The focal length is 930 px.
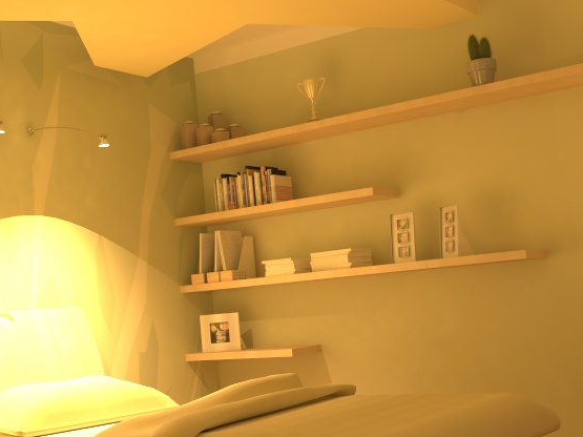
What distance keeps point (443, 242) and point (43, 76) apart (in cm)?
222

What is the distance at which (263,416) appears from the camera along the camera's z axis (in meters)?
3.38

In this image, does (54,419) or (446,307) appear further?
(446,307)

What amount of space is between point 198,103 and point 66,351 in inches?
78.2

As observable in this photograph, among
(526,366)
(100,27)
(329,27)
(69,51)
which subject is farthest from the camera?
(329,27)

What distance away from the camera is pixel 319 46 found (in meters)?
5.34

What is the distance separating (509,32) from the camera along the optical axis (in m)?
4.73

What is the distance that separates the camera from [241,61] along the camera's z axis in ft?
18.5

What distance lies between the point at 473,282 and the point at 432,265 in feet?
1.07

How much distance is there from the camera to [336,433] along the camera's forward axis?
2767 millimetres

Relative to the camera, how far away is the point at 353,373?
203 inches

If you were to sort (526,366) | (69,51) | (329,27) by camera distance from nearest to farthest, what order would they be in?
(526,366) → (69,51) → (329,27)

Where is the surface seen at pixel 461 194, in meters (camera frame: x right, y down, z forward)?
(0.87, -0.12, 4.84)

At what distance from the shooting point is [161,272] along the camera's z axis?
5348 mm

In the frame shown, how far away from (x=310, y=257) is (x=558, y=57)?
1.69 metres

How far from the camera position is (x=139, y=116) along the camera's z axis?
5353 millimetres

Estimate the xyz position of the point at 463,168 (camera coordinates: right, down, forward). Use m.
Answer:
(0.88, -0.26, 4.84)

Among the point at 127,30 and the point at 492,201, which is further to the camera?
the point at 492,201

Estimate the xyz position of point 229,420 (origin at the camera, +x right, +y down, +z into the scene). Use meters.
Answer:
(-0.21, 0.69, 3.15)

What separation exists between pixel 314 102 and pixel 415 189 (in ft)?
2.46

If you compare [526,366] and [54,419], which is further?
[526,366]

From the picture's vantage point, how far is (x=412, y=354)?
4.97m

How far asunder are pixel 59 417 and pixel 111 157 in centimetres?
184
